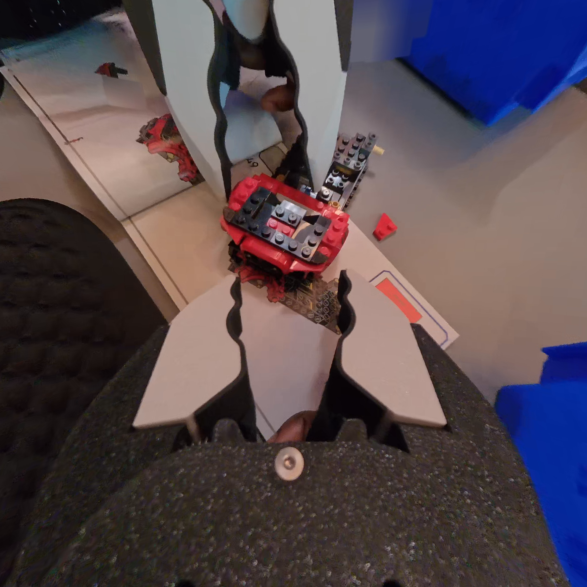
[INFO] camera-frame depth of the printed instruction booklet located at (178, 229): 16.1 cm.
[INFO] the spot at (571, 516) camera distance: 8.7 cm.
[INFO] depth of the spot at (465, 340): 15.7 cm.
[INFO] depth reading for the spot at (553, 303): 17.0 cm.
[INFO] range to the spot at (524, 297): 16.9 cm.
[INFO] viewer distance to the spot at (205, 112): 12.3 cm.
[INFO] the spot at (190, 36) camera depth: 11.0 cm.
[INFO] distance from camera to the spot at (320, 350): 14.6 cm.
